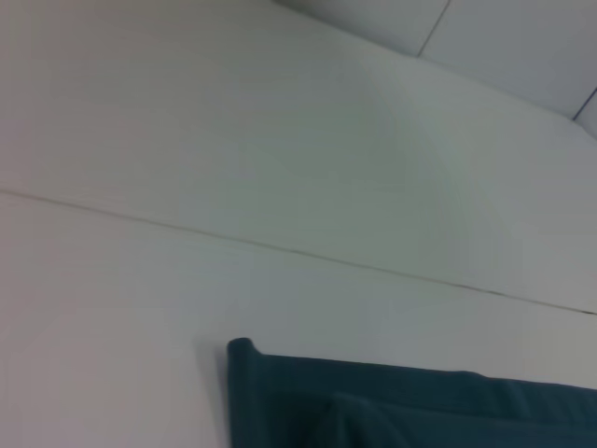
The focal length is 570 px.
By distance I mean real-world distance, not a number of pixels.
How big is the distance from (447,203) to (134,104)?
308mm

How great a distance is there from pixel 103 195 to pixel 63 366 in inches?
5.06

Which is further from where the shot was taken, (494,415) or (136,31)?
(136,31)

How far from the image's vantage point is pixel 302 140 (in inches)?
20.99

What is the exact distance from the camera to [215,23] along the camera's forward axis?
681mm

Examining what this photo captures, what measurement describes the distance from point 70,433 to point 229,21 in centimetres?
58.8

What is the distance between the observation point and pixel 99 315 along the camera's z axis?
0.910 ft

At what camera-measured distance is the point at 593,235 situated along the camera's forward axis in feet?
2.201

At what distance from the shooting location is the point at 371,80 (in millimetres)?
775

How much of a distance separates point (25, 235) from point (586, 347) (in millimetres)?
414

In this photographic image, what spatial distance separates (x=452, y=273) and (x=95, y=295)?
0.938 ft

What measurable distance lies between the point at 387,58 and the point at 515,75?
0.972ft

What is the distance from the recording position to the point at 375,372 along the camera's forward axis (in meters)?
0.321

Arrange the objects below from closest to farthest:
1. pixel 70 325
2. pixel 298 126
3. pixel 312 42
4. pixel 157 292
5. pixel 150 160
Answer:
1. pixel 70 325
2. pixel 157 292
3. pixel 150 160
4. pixel 298 126
5. pixel 312 42

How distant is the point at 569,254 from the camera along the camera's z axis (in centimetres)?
59.4

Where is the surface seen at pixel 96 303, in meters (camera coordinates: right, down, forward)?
(-0.096, 0.037, 0.282)

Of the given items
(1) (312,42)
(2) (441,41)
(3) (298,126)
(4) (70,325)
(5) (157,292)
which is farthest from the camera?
(2) (441,41)

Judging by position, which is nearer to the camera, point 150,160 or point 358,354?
point 358,354

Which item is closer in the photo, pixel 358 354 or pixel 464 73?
pixel 358 354

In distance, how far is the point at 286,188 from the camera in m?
0.451

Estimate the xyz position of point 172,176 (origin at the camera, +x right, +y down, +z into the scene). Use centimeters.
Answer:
(-8.4, -3.6, 39.5)

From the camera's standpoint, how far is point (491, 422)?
327mm

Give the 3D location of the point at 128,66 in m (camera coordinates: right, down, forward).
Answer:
(-0.142, -0.140, 0.497)
